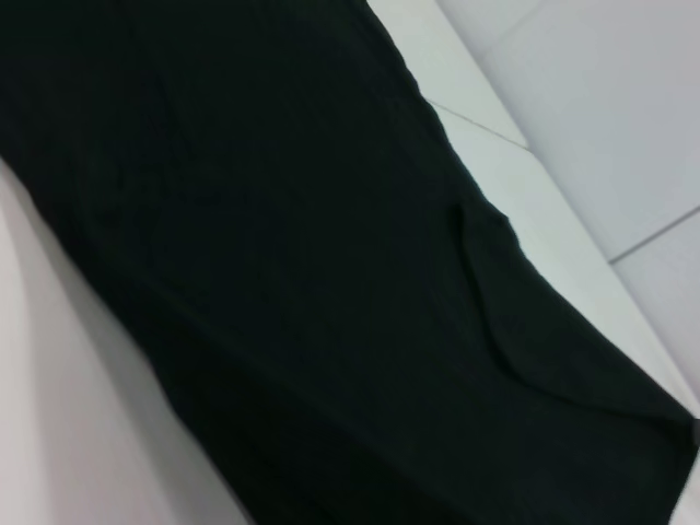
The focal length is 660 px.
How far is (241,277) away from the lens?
0.308 metres

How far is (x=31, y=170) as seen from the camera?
0.864 feet

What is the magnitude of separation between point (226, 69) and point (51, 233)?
190 mm

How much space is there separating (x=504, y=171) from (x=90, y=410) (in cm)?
66.6

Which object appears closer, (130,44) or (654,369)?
(130,44)

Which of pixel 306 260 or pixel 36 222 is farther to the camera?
pixel 306 260

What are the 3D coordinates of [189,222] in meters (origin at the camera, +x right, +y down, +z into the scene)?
(-0.070, -0.020, 0.304)

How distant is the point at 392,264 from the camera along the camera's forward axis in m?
0.412

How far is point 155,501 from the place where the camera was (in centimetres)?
22.6

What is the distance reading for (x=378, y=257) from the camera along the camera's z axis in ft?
1.332

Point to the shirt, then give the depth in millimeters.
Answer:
(275, 275), 326 millimeters

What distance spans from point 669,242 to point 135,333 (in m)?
0.828

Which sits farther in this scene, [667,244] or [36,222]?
[667,244]

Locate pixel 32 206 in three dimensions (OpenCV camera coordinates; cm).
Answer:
(-11.9, -2.3, 25.8)

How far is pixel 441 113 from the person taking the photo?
0.744 metres

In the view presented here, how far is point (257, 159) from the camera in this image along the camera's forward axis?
37.7 cm

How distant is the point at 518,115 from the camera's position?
103.0 centimetres
